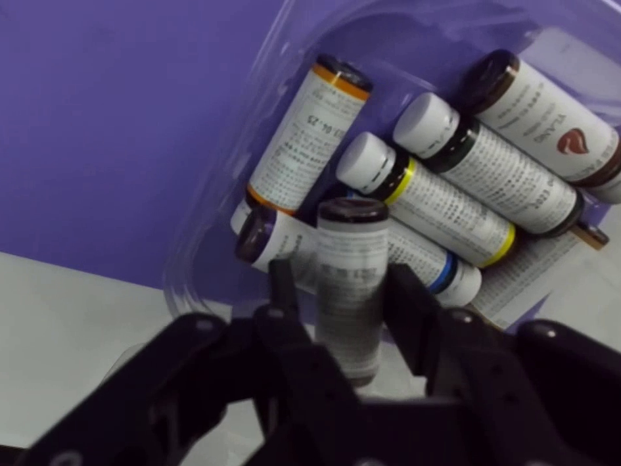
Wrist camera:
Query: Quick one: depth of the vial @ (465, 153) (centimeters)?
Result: Somewhere near 18.6cm.
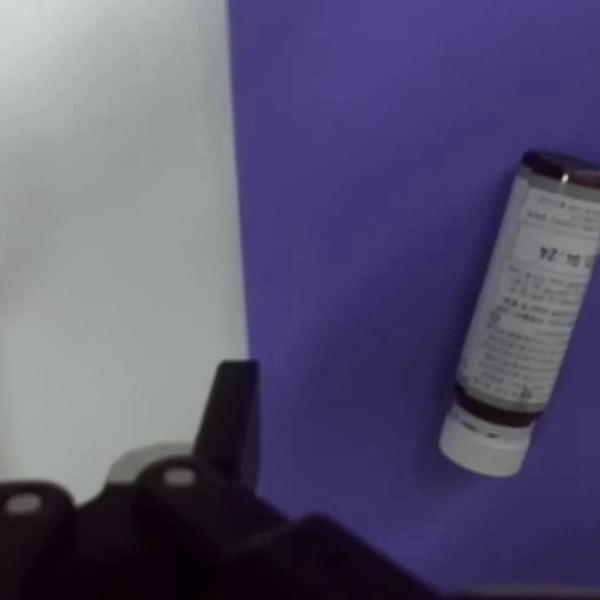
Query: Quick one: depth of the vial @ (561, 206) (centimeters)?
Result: Somewhere near 20.9cm.
